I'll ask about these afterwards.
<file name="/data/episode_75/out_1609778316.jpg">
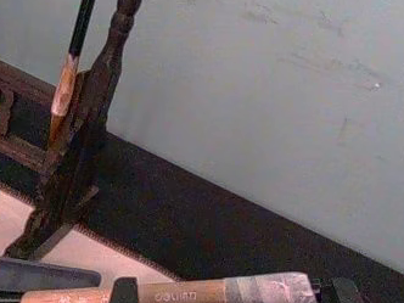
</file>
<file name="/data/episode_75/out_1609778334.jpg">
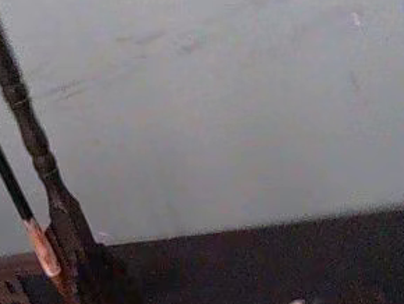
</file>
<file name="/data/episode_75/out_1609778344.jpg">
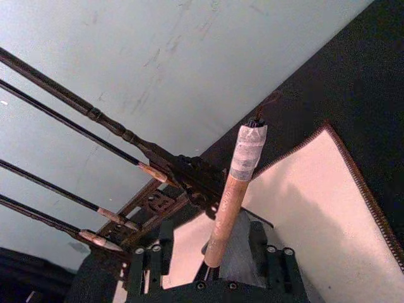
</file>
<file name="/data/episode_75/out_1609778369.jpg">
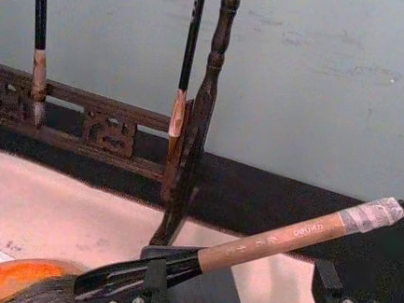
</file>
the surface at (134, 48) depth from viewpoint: 47.4 cm.
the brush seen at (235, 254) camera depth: 19.9 cm.
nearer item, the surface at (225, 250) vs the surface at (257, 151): The surface at (225, 250).
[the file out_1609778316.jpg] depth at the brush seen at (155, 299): 17.9 cm.
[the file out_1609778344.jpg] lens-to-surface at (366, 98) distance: 24.6 cm.
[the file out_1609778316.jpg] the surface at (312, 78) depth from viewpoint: 42.0 cm.
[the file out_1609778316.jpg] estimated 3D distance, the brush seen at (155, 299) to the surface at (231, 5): 30.3 cm.
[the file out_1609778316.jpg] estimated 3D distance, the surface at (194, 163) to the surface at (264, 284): 30.9 cm.
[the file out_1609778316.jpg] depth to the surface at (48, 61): 49.2 cm.
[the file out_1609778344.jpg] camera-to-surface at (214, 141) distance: 48.9 cm.
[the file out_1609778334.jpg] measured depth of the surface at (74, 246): 30.4 cm.
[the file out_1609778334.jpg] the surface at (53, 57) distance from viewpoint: 45.9 cm.
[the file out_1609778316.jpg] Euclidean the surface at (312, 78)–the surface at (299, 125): 4.6 cm.
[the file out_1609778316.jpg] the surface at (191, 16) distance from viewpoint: 43.1 cm.
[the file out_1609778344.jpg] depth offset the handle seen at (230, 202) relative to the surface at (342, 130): -9.0 cm.
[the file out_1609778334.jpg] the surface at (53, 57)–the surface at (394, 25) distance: 26.3 cm.
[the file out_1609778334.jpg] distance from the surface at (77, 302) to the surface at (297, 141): 22.6 cm.
